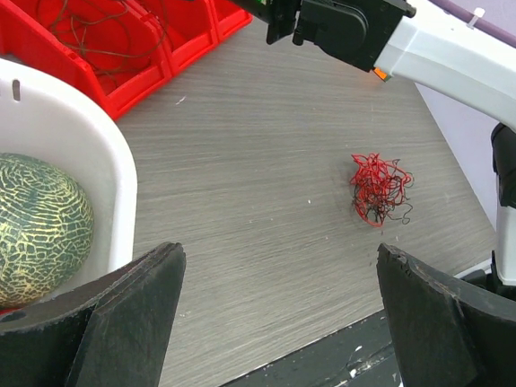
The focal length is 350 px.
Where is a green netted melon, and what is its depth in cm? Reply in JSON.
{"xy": [47, 214], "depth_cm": 24.8}
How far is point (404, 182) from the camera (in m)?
0.657
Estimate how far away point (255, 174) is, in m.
0.514
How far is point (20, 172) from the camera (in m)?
0.251
